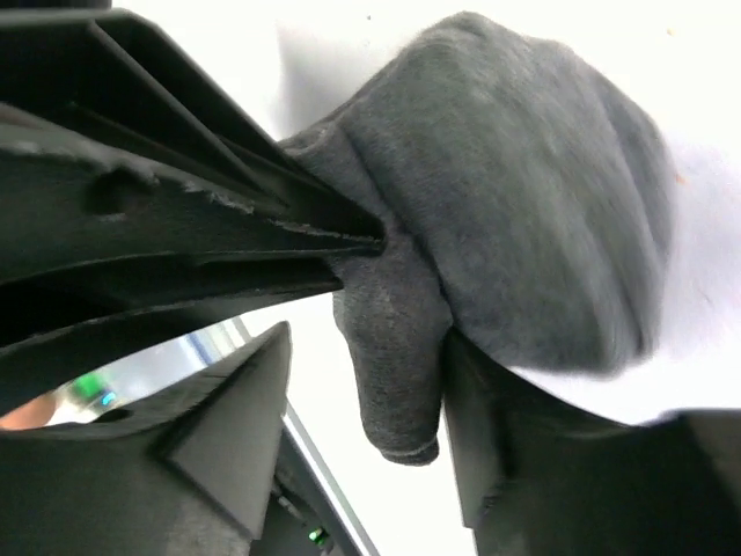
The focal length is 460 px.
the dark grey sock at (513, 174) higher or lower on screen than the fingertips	Higher.
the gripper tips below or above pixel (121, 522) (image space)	Above.
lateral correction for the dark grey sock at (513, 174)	3.5 centimetres to the right.
